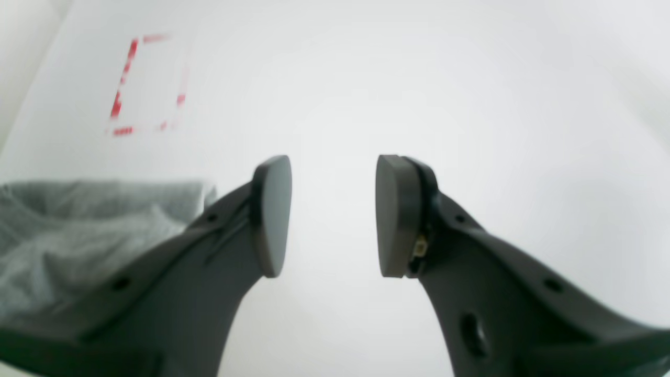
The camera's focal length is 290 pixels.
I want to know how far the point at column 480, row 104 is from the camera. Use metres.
Around 0.271 metres.
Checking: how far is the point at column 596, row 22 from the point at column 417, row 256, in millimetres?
That's roughly 390 millimetres.
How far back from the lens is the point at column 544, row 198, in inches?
Looks like 9.0 inches.
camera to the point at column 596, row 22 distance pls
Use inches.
Its depth is about 12.0 inches.
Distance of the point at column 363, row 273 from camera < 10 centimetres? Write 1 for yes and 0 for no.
0
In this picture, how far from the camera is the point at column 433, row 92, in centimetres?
Estimated at 28.5 centimetres.
